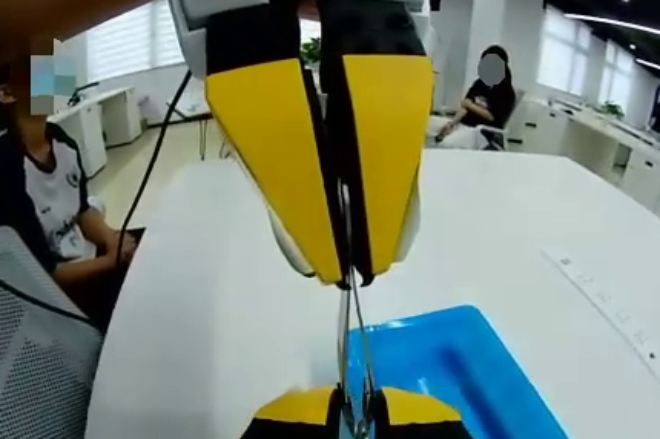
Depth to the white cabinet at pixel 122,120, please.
296.9 cm
